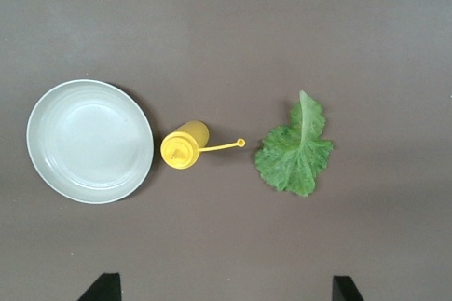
To line the gripper up with the lettuce leaf seen at (294, 149), it needs to move 0.078 metres to the right.
In the camera picture, the vertical way to aim at the lettuce leaf seen at (294, 149) is up.
The fingertips would come level with the lettuce leaf seen at (294, 149) after a forward move of 0.413 metres.
